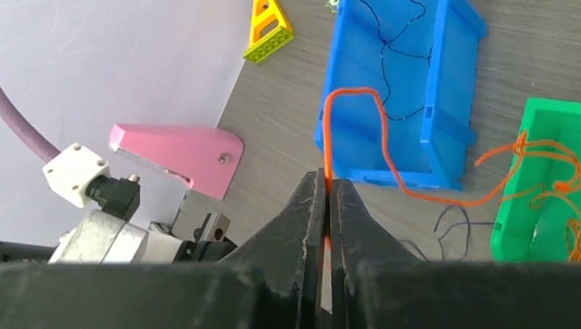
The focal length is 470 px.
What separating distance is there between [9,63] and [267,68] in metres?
0.384

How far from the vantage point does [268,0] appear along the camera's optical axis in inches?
32.88

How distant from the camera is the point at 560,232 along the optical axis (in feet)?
1.452

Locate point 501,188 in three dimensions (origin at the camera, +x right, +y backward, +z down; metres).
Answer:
(0.230, -0.494, 0.026)

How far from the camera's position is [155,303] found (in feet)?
0.113

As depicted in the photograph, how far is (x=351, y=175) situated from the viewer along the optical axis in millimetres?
572

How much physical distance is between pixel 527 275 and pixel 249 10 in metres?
0.940

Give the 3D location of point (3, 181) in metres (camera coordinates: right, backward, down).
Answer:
(-0.440, -0.772, 0.025)

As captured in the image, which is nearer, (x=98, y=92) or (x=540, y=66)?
(x=540, y=66)

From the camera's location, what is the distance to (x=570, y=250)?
16.97 inches

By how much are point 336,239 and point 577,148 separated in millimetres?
450

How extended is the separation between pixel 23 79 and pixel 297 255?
0.774 m

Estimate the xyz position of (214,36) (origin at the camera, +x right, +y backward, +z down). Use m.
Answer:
(-0.142, -0.892, -0.243)

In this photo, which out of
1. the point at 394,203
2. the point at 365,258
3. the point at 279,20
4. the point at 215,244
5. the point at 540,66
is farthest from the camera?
the point at 279,20

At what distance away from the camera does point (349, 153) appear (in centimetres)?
58.2

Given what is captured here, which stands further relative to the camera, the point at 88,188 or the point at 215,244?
the point at 215,244

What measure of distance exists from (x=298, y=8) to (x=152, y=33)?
25.4 cm

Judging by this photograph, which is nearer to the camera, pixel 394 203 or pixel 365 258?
pixel 365 258

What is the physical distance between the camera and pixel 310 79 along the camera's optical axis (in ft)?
2.426

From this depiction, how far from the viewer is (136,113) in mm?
859

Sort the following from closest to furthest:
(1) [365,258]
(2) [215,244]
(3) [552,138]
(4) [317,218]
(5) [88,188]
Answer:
(1) [365,258], (4) [317,218], (5) [88,188], (2) [215,244], (3) [552,138]

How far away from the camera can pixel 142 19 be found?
0.800 meters

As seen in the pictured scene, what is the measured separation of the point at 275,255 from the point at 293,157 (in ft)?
2.119
